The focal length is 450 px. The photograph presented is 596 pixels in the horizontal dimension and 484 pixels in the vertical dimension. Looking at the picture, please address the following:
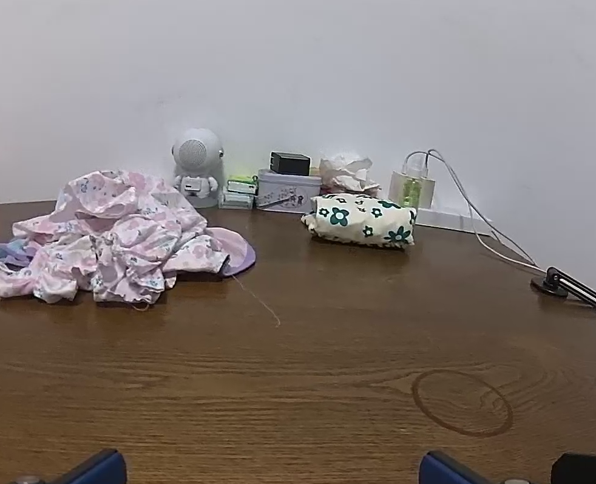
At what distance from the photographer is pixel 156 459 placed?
8.02 inches

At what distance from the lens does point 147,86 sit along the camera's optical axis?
29.04 inches

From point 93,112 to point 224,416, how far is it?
0.68 metres

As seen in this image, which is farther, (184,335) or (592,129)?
(592,129)

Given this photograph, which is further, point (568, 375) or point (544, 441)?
point (568, 375)

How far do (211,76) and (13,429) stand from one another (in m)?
0.67

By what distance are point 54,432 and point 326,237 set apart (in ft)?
1.47

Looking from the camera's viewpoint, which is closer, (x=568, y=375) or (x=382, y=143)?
(x=568, y=375)

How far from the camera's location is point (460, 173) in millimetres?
840

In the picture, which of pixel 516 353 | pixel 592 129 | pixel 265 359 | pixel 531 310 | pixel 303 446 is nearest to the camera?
pixel 303 446

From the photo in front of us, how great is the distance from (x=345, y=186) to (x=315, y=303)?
38.3cm

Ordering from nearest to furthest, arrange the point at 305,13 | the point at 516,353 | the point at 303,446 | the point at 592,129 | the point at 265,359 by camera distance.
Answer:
the point at 303,446 → the point at 265,359 → the point at 516,353 → the point at 305,13 → the point at 592,129

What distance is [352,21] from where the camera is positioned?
74.2 cm

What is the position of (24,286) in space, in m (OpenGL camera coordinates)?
(-0.245, -0.029, -0.354)

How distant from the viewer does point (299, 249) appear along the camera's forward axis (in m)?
0.57

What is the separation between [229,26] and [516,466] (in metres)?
0.76

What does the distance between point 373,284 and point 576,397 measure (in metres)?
0.25

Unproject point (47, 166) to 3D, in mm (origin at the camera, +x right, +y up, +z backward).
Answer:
(-458, 165, -747)

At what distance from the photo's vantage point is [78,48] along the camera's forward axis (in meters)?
0.70

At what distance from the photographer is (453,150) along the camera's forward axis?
827mm

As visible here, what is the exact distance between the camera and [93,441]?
20.8cm

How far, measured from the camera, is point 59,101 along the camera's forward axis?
71.9 centimetres

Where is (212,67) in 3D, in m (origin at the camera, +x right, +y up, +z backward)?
(-0.142, 0.313, -0.743)
